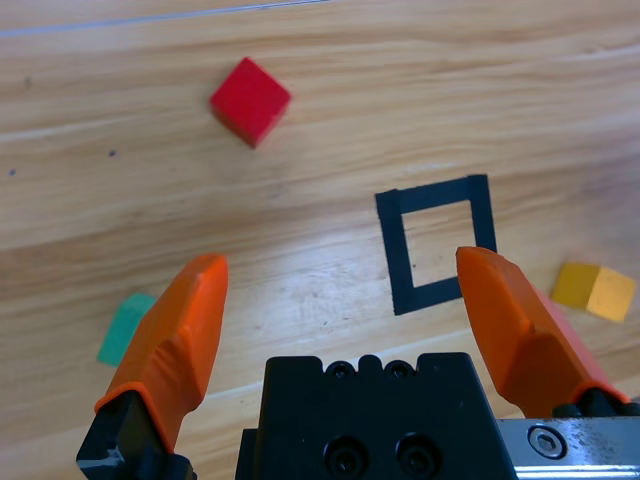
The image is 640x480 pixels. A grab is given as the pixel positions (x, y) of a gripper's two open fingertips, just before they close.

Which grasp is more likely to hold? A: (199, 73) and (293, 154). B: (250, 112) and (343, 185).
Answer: A

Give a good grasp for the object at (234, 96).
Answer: [[216, 81], [284, 138]]

